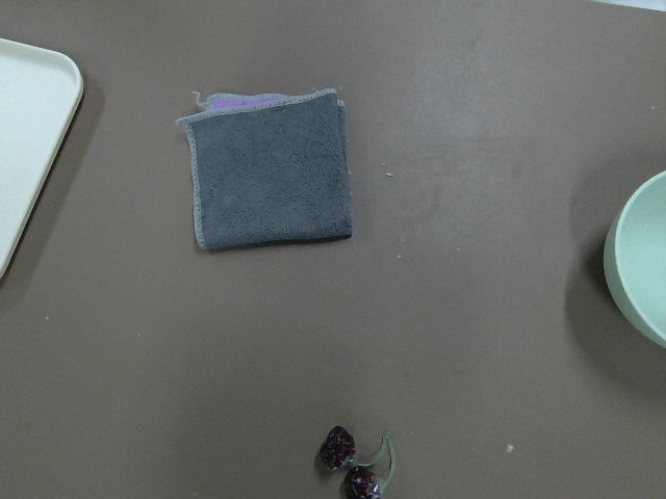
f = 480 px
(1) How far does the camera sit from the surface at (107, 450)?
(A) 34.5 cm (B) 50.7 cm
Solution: (A) 34.5 cm
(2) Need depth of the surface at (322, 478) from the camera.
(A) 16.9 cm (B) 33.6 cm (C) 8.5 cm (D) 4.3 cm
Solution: (B) 33.6 cm
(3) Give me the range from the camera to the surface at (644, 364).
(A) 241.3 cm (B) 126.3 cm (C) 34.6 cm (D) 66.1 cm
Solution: (C) 34.6 cm
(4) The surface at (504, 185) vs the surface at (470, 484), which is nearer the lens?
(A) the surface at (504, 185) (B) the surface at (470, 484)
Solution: (B) the surface at (470, 484)
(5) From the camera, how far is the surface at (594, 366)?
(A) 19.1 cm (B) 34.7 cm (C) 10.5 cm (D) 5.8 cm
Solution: (B) 34.7 cm
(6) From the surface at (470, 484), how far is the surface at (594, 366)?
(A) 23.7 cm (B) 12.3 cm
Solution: (B) 12.3 cm
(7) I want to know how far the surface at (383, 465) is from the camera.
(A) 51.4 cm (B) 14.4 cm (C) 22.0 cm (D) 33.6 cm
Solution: (D) 33.6 cm
